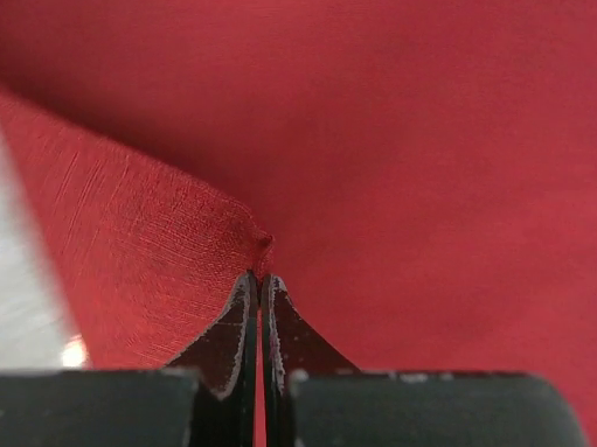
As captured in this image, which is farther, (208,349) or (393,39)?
(393,39)

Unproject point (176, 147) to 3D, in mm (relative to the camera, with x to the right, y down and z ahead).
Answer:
(-49, -30, 180)

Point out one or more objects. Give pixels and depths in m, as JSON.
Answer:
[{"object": "napkin", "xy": [386, 127], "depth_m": 0.205}]

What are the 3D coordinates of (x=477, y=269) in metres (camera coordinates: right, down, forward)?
(0.092, 0.024, 0.243)

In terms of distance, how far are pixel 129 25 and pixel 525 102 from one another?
180 millimetres

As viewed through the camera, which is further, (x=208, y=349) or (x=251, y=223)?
(x=251, y=223)

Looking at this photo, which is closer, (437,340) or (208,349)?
(208,349)

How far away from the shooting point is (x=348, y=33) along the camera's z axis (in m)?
0.187

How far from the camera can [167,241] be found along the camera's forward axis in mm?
163

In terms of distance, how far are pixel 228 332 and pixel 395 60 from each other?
14.8cm

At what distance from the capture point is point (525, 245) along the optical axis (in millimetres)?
249

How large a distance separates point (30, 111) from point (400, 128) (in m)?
0.150

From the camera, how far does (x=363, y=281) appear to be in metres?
0.223

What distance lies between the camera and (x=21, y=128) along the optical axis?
158 millimetres

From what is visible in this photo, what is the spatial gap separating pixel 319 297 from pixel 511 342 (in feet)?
0.409

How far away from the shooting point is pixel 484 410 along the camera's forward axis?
33mm

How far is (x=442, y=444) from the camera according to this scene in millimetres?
32

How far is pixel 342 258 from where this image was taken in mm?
216
